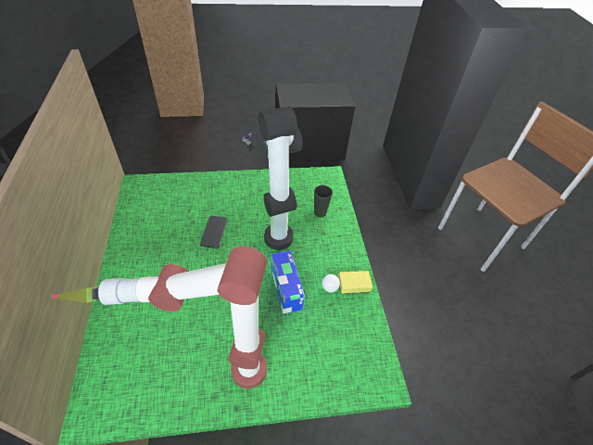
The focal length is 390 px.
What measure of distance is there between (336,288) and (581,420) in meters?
1.572

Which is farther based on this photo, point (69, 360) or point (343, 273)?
point (343, 273)

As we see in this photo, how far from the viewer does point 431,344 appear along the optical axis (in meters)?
2.082

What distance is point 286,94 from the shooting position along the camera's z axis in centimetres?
273.3

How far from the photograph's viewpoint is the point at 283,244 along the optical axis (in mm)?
1346

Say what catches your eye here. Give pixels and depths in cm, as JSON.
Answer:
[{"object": "sponge", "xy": [355, 282], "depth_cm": 125.8}, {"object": "cup", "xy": [321, 202], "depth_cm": 140.8}, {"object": "box", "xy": [287, 282], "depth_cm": 117.7}, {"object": "phone", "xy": [213, 232], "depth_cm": 139.4}]

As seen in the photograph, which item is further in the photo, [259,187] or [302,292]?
[259,187]

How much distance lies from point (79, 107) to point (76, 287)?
21.29 inches

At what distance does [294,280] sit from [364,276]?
9.70 inches

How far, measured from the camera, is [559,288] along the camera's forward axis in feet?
7.754

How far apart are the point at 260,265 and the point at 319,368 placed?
1.726 feet

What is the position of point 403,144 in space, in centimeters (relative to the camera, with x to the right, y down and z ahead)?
(75.9, -55.5, 276.8)

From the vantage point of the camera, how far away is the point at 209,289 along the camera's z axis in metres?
0.755

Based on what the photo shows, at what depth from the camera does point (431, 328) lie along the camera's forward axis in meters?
2.142

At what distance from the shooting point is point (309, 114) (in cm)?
269.3

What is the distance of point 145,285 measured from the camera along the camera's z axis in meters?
0.875

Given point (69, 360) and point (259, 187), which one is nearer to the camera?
point (69, 360)

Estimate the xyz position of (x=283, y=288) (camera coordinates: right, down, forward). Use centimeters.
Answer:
(-4.0, 19.7, 116.2)
